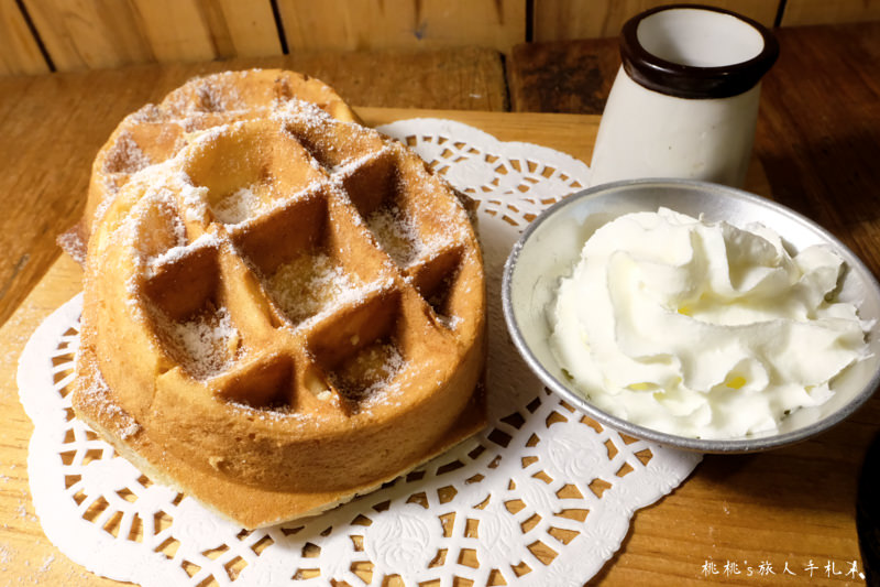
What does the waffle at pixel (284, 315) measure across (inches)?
4.2 in.
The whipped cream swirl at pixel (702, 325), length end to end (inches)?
3.0 in.
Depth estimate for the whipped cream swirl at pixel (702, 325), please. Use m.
0.229 m.
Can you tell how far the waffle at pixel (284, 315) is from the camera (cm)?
24.1 cm.
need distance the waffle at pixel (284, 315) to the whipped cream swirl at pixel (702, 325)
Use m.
0.099 m.
